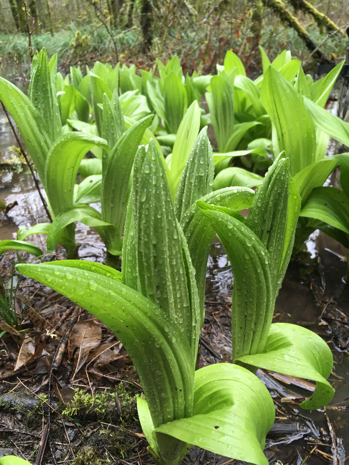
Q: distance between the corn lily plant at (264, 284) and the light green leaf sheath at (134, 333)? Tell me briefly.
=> Best guess: 5.9 in.
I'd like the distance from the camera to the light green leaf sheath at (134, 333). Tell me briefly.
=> Approximately 12.8 in.
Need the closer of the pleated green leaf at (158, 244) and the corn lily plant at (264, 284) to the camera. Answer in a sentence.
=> The pleated green leaf is nearer.
